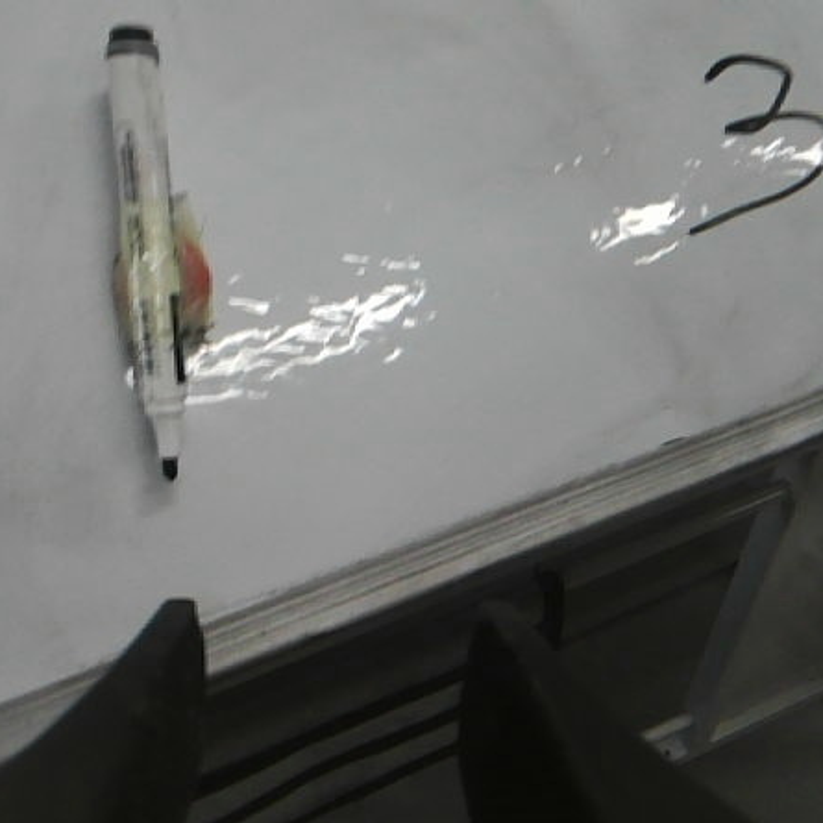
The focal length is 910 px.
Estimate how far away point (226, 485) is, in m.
0.305
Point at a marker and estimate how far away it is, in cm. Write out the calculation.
Pixel: (135, 93)
Edges: (121, 254), (174, 249)
Apparent span = √((174 − 121)² + (254 − 249)²) = 53 px
Physical span ≈ 1.6 cm
Distance from the camera = focal length × physical span / apparent span = 910 × 1.6 / 53 = 27.5 cm
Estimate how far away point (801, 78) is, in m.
0.352
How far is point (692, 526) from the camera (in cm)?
46.2
